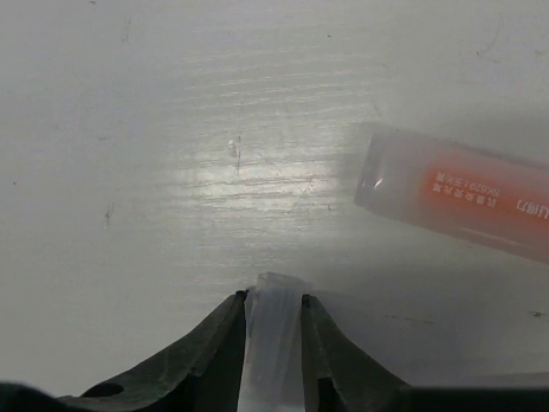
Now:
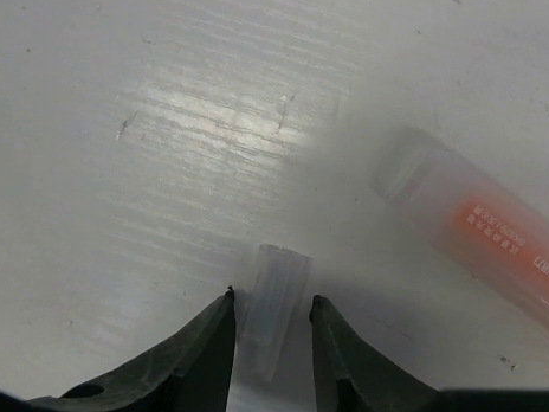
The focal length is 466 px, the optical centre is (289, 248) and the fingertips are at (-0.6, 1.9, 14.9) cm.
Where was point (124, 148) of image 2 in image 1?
[114, 236]
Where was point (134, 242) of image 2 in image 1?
[148, 315]
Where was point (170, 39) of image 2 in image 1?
[120, 129]
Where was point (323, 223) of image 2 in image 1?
[307, 240]
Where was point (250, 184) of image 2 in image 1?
[229, 228]
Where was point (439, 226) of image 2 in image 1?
[412, 205]
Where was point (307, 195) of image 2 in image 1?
[283, 221]
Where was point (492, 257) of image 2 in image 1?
[473, 216]
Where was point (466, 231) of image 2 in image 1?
[437, 200]
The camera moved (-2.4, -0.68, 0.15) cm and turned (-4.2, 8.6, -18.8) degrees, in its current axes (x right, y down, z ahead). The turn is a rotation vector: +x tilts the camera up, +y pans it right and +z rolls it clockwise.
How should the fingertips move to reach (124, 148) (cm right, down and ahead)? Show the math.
Match in image 1: (114, 236)
Lens distortion: small
Corrected for the turn = (114, 236) rotated by (4.2, -8.6, 18.8) degrees = (48, 128)
Parallax in x = 48 - 124 = -76 px
Pixels from centre = 48 - 289 = -241 px
Depth = (focal length * move right - pixels from centre * move ahead) / parallax = (466 * (-2.4) - (-241) * 0.15) / (-76) = (-1118.4 - (-36.15)) / (-76) = -1082.25 / (-76) = 14.2 cm
Right of the camera = (x - centre x) * depth / focal length = (124 - 289) * 14.2 / 466 = -5.0 cm
Down from the camera = (y - centre y) * depth / focal length = (148 - 248) * 14.2 / 466 = -3.0 cm
Offset = (right, down, depth) - fingertips = (-5.0, -3.0, 14.2) - (-0.6, 1.9, 14.9) = (-4.4, -4.9, -0.7) cm
Is that point where the fingertips would close? no
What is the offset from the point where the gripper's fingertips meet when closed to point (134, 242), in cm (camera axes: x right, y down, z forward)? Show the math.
Match in image 1: (148, 315)
Lens distortion: small
Corrected for the turn = (148, 315) rotated by (4.2, -8.6, 18.8) degrees = (60, 221)
Parallax in x = 60 - 134 = -74 px
Pixels from centre = 60 - 289 = -229 px
Depth = (focal length * move right - pixels from centre * move ahead) / parallax = (466 * (-2.4) - (-229) * 0.15) / (-74) = (-1118.4 - (-34.35)) / (-74) = -1084.05 / (-74) = 14.6 cm
Right of the camera = (x - centre x) * depth / focal length = (134 - 289) * 14.6 / 466 = -4.9 cm
Down from the camera = (y - centre y) * depth / focal length = (242 - 248) * 14.6 / 466 = -0.2 cm
Offset = (right, down, depth) - fingertips = (-4.9, -0.2, 14.6) - (-0.6, 1.9, 14.9) = (-4.3, -2.1, -0.3) cm
Is that point where the fingertips would close? maybe
